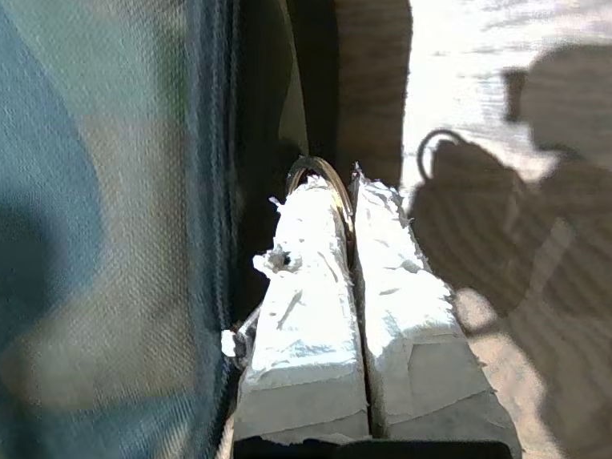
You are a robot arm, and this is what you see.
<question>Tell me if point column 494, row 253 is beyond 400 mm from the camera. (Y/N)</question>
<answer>N</answer>
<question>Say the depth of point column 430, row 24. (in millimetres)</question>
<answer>~254 mm</answer>
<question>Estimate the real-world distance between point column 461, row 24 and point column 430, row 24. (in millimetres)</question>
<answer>~15 mm</answer>
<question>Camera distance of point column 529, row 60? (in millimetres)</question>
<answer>~246 mm</answer>
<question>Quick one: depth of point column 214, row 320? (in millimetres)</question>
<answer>~130 mm</answer>
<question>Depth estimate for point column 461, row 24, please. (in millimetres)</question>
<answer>~250 mm</answer>
